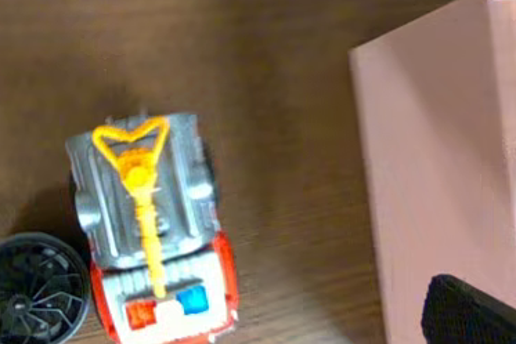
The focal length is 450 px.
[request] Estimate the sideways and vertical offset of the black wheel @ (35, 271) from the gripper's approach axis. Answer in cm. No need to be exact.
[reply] left 8 centimeters, down 7 centimeters
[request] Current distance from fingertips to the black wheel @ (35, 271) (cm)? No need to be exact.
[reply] roughly 13 centimeters
